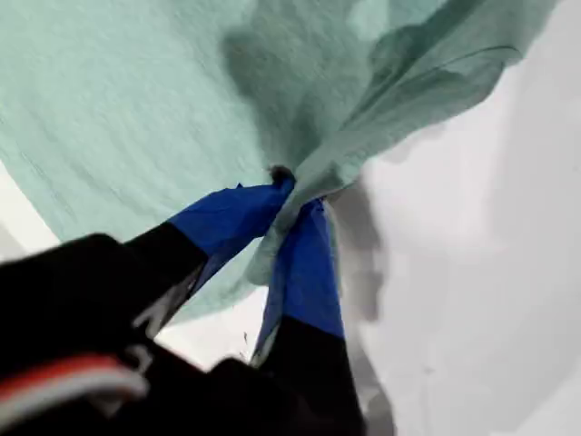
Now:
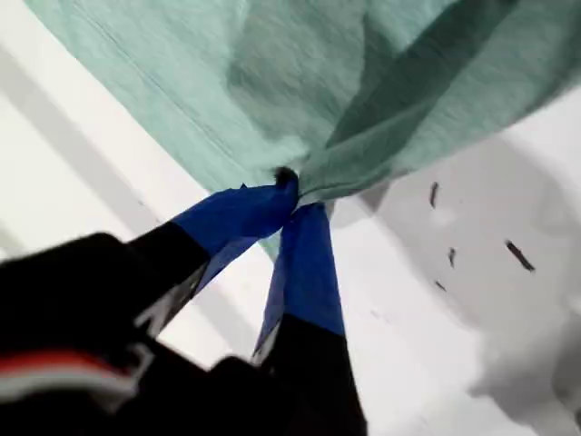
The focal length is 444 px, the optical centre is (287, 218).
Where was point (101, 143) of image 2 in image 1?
[13, 223]
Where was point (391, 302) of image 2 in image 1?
[210, 330]
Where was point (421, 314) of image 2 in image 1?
[227, 337]
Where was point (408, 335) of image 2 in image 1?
[222, 351]
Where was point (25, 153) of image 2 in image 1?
out of view
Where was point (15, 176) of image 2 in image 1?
out of view
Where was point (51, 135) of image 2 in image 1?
out of view
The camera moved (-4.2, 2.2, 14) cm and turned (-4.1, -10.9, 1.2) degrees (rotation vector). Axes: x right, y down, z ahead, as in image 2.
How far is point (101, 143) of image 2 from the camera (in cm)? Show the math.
Same point in image 1: (13, 223)
Lens distortion: small
With the camera's turn undone = (13, 223) rotated by (4.1, 10.9, -1.2) degrees = (118, 196)
Shift in y = 196 - 143 = 53 px
Pixels from centre = 196 - 218 = -22 px
Depth = (focal length · move down - pixels from centre · move ahead) / shift = (444 · 2.2 - (-22) · 14) / 53 = (976.8 - (-308)) / 53 = 1284.8 / 53 = 24.2 cm
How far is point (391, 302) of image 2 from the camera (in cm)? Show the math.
Same point in image 1: (210, 330)
Lens distortion: small
With the camera's turn undone = (210, 330) rotated by (4.1, 10.9, -1.2) degrees = (298, 296)
Shift in x = 298 - 391 = -93 px
Pixels from centre = 298 - 287 = 11 px
Depth = (focal length · move right - pixels from centre · move ahead) / shift = (444 · (-4.2) - 11 · 14) / (-93) = (-1864.8 - 154) / (-93) = -2018.8 / (-93) = 21.7 cm
